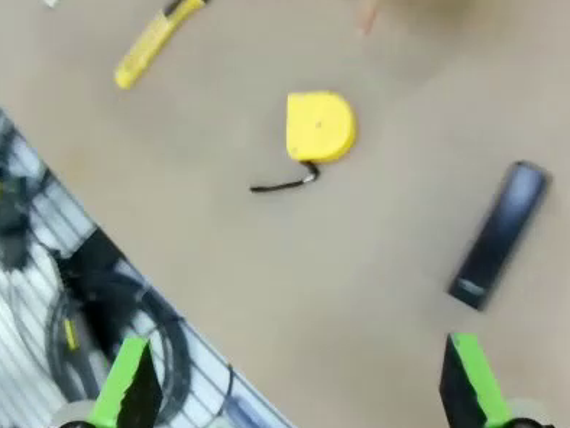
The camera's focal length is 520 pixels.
the spot at pixel (538, 42) z-depth	400mm
the spot at pixel (472, 262) vs the tape measure seen at (320, 127) closest	the spot at pixel (472, 262)
nearer item, the spot at pixel (327, 101) vs the spot at pixel (113, 194)	the spot at pixel (327, 101)
distance camera to the spot at pixel (373, 67)	448mm
